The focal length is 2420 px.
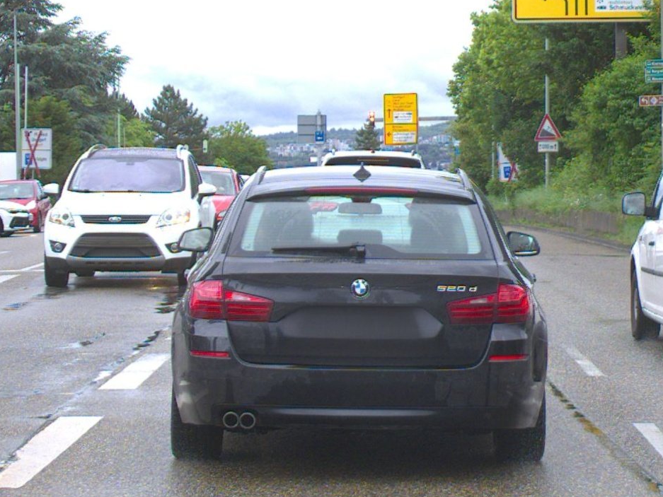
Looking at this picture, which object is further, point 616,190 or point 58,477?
point 616,190

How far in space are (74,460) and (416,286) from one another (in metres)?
2.34

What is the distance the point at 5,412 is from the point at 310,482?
3626 millimetres

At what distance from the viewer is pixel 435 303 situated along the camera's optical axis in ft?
35.4

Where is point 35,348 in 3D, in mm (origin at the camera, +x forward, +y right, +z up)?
(19264, -2340, -788)

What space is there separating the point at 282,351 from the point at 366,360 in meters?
0.38

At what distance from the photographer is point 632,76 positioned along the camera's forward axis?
53.7 m

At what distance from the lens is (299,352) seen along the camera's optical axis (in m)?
10.8

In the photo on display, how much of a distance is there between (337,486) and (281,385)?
0.78 m

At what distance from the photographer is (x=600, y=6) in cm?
5732

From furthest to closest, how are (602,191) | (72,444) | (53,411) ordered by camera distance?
(602,191), (53,411), (72,444)

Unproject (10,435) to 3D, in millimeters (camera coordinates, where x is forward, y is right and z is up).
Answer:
(13404, -1758, -1020)

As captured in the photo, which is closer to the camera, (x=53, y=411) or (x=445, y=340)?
(x=445, y=340)

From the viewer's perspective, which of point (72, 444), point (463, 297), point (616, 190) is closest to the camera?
point (463, 297)

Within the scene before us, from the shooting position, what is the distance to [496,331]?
10819mm

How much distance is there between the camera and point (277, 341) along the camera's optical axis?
426 inches

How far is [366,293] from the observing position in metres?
10.7

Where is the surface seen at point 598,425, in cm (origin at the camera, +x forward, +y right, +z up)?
(1405, 154, -102)

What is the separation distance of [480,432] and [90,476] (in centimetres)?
197

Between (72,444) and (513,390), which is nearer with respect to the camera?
(513,390)

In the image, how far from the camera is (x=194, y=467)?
37.3 ft

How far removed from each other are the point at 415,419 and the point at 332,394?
0.39m

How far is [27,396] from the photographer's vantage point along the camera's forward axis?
1567 cm
